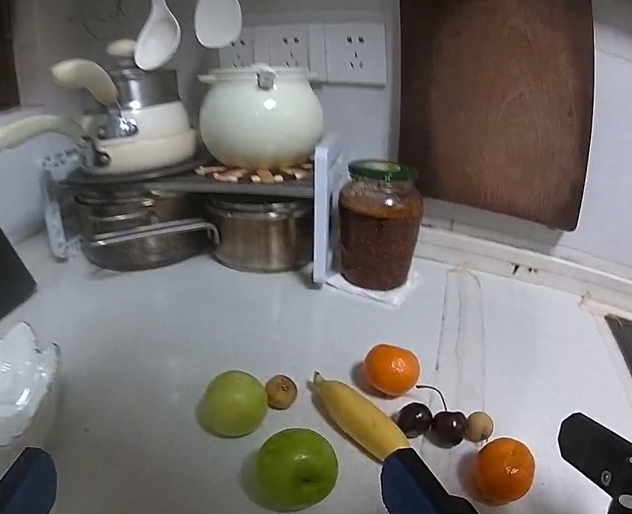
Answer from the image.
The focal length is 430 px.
Prompt: Which has more distance from the camera: the spot at column 214, row 362 or the spot at column 276, row 228?
Response: The spot at column 276, row 228.

Prompt: Not the pixel distance, the real one: how far is the spot at column 214, row 362 from the spot at column 266, row 51 in inches?
Response: 18.1 inches.

Prompt: checking depth order, the spot at column 512, row 255 or the spot at column 396, row 183 nearer the camera?
Response: The spot at column 396, row 183.

Prompt: For the spot at column 293, row 103 and the spot at column 318, row 458, how much farther from the camera is the first in inches?
Response: 10.2 inches.

Prompt: From this vantage point, how far off is the spot at column 266, row 51 in inches?
Response: 23.1 inches.

